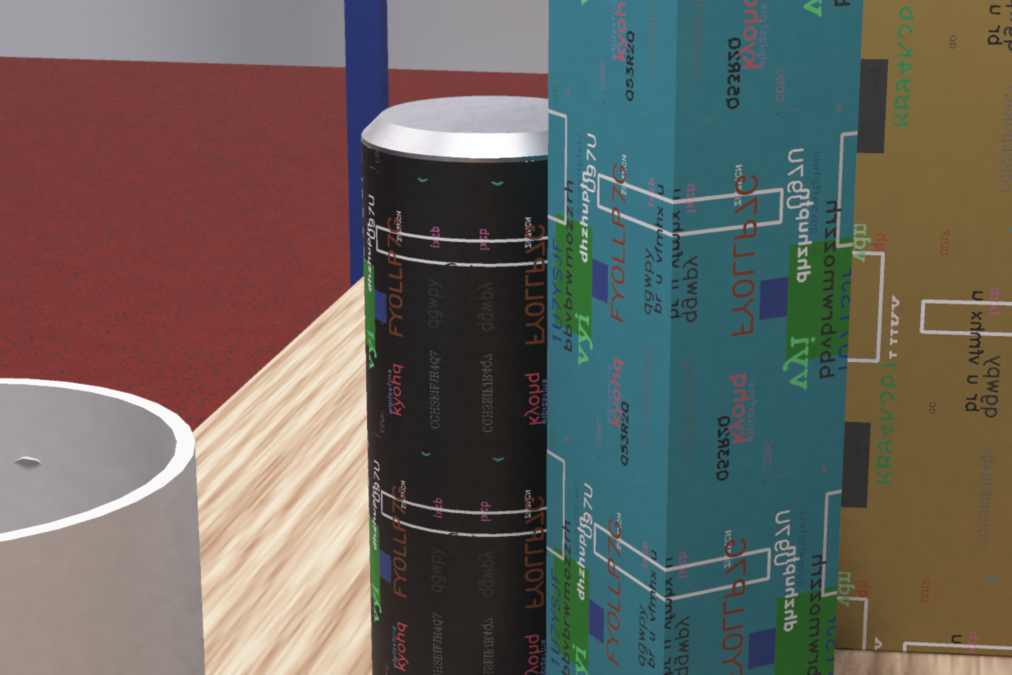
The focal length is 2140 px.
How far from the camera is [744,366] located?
384 mm

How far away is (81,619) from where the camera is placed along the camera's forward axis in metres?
0.330

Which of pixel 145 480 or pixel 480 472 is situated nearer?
pixel 145 480

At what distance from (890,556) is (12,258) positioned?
3029 millimetres

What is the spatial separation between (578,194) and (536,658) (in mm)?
109

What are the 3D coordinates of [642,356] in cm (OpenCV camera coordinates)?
(2.5, 0.3, 38.5)

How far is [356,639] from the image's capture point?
51.5 cm

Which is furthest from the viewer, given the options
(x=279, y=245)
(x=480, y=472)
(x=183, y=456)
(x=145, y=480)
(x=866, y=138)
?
(x=279, y=245)

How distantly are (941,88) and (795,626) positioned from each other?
134 millimetres

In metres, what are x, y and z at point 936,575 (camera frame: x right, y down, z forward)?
(0.101, 0.056, 0.501)

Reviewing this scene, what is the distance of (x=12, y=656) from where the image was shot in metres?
0.324

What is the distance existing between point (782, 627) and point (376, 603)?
0.101 m

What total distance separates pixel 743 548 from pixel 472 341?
74 millimetres

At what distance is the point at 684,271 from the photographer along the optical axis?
1.223ft

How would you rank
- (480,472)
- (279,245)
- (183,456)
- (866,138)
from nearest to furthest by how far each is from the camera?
(183,456)
(480,472)
(866,138)
(279,245)

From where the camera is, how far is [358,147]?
248.6 centimetres

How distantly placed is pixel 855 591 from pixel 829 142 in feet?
0.518

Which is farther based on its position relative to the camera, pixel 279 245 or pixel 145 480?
pixel 279 245

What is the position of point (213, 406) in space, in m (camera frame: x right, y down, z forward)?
(-0.363, 0.086, 2.658)

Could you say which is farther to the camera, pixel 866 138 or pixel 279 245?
pixel 279 245

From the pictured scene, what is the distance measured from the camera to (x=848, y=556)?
50.2 cm

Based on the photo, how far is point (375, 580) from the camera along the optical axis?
46.4 centimetres

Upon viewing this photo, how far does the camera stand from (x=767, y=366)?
386 mm
